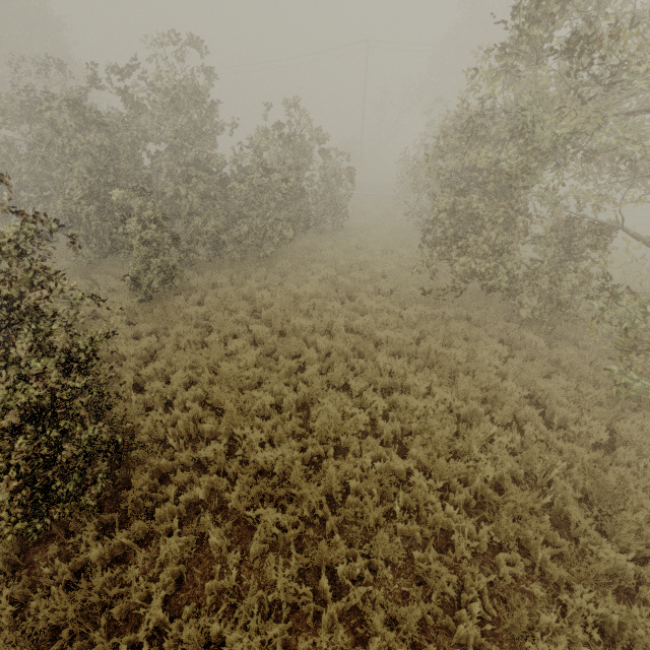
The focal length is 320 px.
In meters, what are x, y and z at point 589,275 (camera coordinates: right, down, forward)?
(6.22, -1.16, 7.64)

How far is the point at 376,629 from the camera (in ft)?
12.0

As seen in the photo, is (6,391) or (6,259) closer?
(6,391)

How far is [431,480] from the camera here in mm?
4898

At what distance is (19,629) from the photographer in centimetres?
349

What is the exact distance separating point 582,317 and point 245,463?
8.76 metres

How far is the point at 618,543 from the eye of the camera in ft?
14.9

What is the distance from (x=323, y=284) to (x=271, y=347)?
309 cm

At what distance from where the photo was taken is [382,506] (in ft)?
16.6

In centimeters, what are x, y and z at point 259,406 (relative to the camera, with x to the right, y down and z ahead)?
(-131, 163, 648)

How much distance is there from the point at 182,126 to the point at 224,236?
4.49 metres

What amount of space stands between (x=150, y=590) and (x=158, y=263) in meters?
7.99

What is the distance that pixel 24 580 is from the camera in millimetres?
4152

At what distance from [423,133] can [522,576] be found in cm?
2294

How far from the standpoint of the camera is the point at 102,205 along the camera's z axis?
10914 millimetres

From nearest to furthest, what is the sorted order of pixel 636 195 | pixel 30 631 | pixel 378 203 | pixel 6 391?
pixel 6 391 → pixel 30 631 → pixel 378 203 → pixel 636 195

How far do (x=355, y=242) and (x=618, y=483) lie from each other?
41.6 feet

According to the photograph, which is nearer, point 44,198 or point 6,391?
point 6,391

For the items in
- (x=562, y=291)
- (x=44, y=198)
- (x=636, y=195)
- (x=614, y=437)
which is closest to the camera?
(x=614, y=437)

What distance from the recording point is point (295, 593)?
416cm

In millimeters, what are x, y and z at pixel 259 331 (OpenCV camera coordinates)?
(-1740, 175, 8633)

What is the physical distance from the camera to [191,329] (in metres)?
8.84

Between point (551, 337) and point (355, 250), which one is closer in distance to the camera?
point (551, 337)
